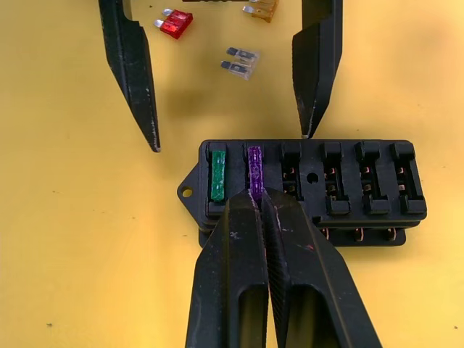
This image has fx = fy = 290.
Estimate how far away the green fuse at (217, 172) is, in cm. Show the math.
True size ≈ 2.2 cm
Edge pixels: (217, 201), (218, 151)
Size in the image = √((218 - 217)² + (201 - 151)²) = 50 px
Depth = focal length · true size / size in the image = 290 · 2.2 / 50 = 12.8 cm
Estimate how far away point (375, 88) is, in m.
0.17
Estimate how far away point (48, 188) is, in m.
0.14
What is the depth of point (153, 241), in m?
0.13
